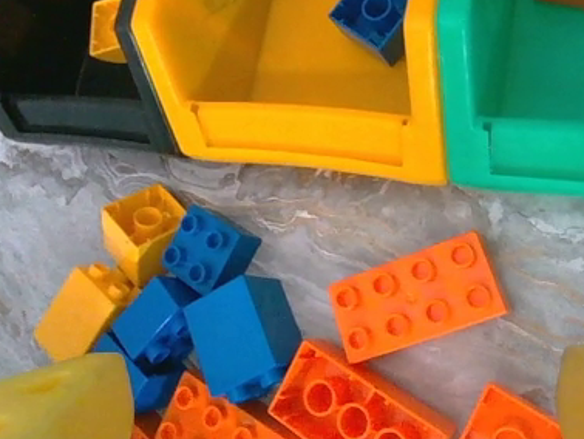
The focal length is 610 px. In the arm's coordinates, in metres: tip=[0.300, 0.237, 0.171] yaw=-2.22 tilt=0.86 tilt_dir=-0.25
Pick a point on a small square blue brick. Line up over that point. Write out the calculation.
Small square blue brick: at (209, 251)
Spot straight below the gripper: (509, 364)
Gap right in the image ≈ -0.121 m
Gap up in the image ≈ 0.049 m
Image right, in the arm's axes = (cos(yaw), sin(yaw)) = (cos(-2.22), sin(-2.22)) = (-0.605, -0.797)
Image up, in the arm's axes = (-sin(yaw), cos(yaw)) = (0.797, -0.605)
Move = gap right · image right + gap up · image up = -0.121 · (-0.605, -0.797) + 0.049 · (0.797, -0.605) = (0.112, 0.067) m
New position = tip + move = (0.300, 0.237) + (0.112, 0.067) = (0.412, 0.304) m
Length of the move = √(0.112² + 0.067²) = 0.131 m
Lined up before the move (within 0.02 m)? 0.131 ≥ 0.02, so no
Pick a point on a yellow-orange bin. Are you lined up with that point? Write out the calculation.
Yellow-orange bin: at (258, 79)
Spot straight below the gripper: (509, 364)
Gap right in the image ≈ -0.105 m
Gap up in the image ≈ 0.134 m
Image right, in the arm's axes = (cos(yaw), sin(yaw)) = (cos(-2.22), sin(-2.22)) = (-0.605, -0.797)
Image up, in the arm's axes = (-sin(yaw), cos(yaw)) = (0.797, -0.605)
Move = gap right · image right + gap up · image up = -0.105 · (-0.605, -0.797) + 0.134 · (0.797, -0.605) = (0.170, 0.003) m
New position = tip + move = (0.300, 0.237) + (0.170, 0.003) = (0.470, 0.240) m
Length of the move = √(0.170² + 0.003²) = 0.170 m
Lined up (within 0.02 m)? 0.170 ≥ 0.02, so no
